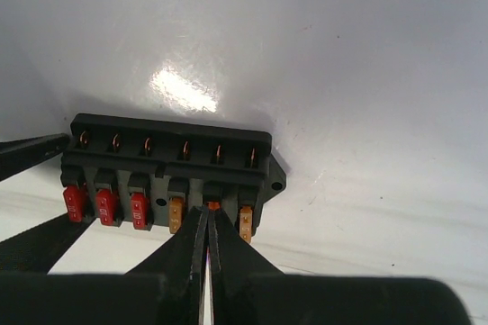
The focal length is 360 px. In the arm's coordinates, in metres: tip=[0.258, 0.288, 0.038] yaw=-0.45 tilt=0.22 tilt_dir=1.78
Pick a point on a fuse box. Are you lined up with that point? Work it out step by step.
Fuse box: at (167, 165)
Going straight down, the gripper lands at: (204, 199)
Gap right in the image ≈ -0.017 m
Gap up in the image ≈ 0.013 m
Image right, in the arm's axes = (cos(yaw), sin(yaw)) = (cos(-0.45), sin(-0.45)) = (0.900, -0.435)
Image up, in the arm's axes = (-sin(yaw), cos(yaw)) = (0.435, 0.900)
Move = gap right * image right + gap up * image up = -0.017 * (0.900, -0.435) + 0.013 * (0.435, 0.900) = (-0.010, 0.019) m
Target = tip + move = (0.258, 0.288) + (-0.010, 0.019) = (0.248, 0.307) m
Length of the move = sqrt((-0.010)^2 + 0.019^2) = 0.021 m
Lined up (within 0.02 m)? 0.021 >= 0.02, so no
